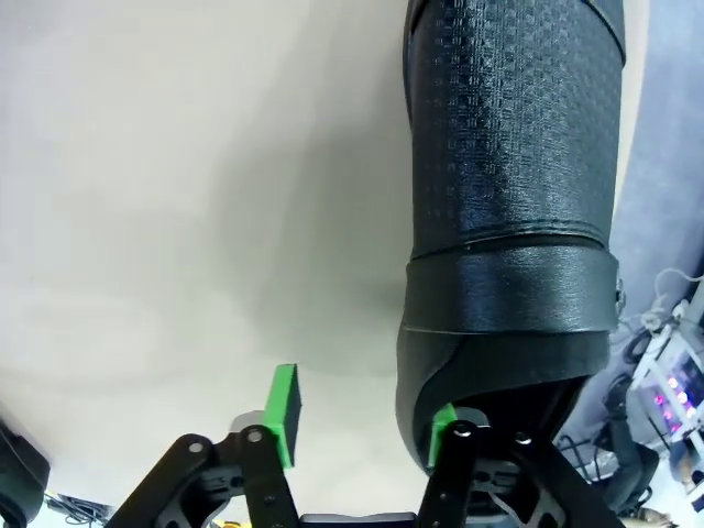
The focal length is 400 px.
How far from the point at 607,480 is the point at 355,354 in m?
2.526

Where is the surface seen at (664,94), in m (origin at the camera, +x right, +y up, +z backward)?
(1.037, 0.585, -0.940)

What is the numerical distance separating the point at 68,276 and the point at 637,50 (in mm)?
312

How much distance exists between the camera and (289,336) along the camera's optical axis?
21.7cm

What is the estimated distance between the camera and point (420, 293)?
12.1cm

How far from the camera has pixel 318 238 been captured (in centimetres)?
18.2

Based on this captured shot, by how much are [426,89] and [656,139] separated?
1434 millimetres

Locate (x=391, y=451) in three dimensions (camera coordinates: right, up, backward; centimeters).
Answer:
(3.1, -14.8, -30.3)

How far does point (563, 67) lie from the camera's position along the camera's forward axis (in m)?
0.091

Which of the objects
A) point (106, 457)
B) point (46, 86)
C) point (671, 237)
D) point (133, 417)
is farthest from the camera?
point (671, 237)

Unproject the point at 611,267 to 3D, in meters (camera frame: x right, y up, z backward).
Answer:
(0.075, 0.001, -0.099)

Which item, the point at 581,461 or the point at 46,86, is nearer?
the point at 46,86

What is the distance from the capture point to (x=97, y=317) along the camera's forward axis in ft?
0.662

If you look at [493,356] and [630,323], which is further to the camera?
[630,323]

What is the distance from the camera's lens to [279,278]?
0.194 metres

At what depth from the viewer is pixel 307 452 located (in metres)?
0.297

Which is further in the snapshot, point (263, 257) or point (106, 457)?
point (106, 457)

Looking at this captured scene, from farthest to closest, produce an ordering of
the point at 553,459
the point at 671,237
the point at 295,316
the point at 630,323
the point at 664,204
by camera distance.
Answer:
the point at 630,323
the point at 671,237
the point at 664,204
the point at 295,316
the point at 553,459

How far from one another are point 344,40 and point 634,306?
1878 millimetres

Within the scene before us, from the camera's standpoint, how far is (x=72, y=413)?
262 mm

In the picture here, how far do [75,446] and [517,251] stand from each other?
413mm

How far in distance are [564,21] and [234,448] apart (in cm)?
15.2

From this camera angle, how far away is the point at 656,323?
1.586 metres
